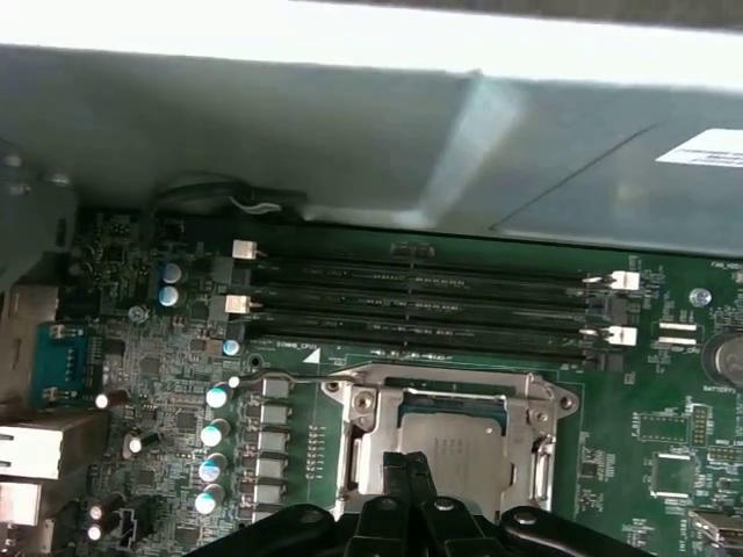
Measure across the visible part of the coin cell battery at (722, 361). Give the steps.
True span ≈ 1.9 cm
Edge pixels: (722, 333), (722, 382)
Span in the image = 382 - 333 = 49 px
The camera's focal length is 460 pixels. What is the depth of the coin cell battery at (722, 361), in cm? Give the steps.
Depth = focal length · true span / span in the image = 460 · 1.9 / 49 = 17.8 cm
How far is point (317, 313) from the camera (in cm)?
18.5
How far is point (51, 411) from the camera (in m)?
0.174
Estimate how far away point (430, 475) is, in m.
0.136
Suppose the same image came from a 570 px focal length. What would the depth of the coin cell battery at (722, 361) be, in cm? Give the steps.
Depth = focal length · true span / span in the image = 570 · 1.9 / 49 = 22.1 cm
